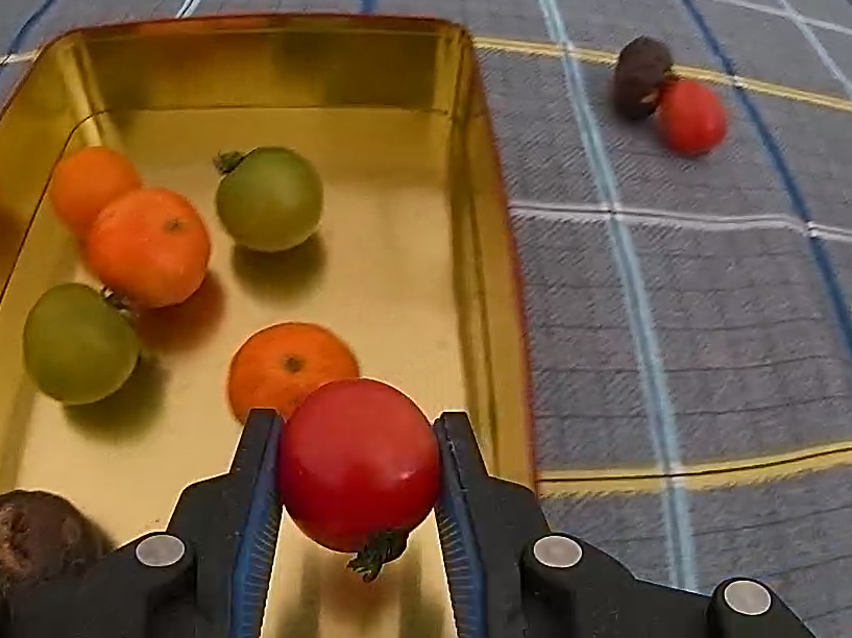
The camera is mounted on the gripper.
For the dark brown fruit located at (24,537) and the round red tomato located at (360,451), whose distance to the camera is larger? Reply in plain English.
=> That's the dark brown fruit.
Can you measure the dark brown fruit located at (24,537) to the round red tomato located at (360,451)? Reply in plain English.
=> The distance is about 10.6 cm.
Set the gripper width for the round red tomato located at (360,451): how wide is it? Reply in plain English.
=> 2.8 cm
